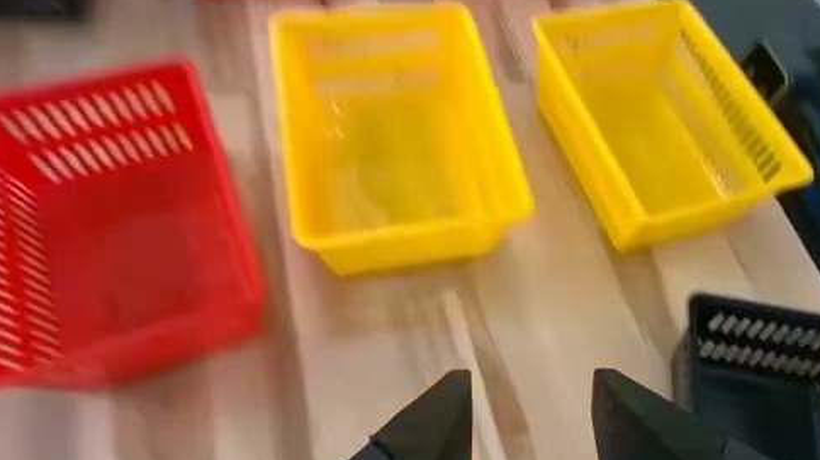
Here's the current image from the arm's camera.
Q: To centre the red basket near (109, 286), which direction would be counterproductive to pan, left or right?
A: right
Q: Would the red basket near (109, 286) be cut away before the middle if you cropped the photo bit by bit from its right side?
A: no
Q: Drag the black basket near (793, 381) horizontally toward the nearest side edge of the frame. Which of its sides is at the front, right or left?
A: right
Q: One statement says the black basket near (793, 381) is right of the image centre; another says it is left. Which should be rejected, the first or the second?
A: the second
